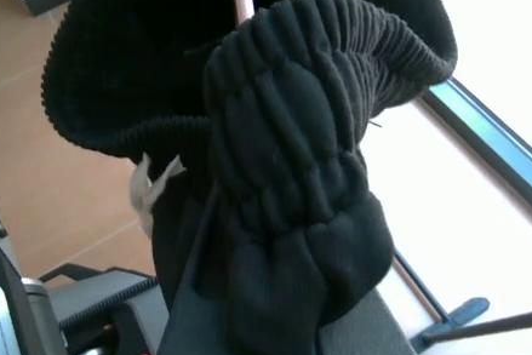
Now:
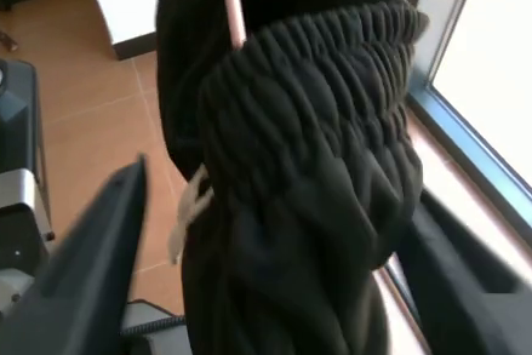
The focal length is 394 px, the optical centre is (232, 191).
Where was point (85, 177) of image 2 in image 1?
[26, 152]
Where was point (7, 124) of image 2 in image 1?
out of view
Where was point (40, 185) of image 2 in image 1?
out of view
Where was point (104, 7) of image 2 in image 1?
out of view
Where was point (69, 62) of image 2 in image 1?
out of view
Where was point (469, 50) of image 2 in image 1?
out of view
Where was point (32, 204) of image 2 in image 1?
out of view
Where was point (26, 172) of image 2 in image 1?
out of view
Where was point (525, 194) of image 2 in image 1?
[464, 98]
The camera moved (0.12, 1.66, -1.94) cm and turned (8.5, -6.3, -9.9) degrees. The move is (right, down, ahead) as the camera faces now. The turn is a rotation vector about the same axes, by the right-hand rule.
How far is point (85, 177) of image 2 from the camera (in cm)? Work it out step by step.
In image 1: (26, 152)
Lens distortion: small
Corrected for the turn = (26, 152) rotated by (-8.5, 6.3, 9.9) degrees = (84, 182)
Shift in y = 182 - 177 = 5 px, too small to triangulate
Estimated depth ~ 148.0 cm
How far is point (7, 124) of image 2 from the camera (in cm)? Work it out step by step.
In image 1: out of view, so can't triangulate
Estimated depth ~ 49.5 cm
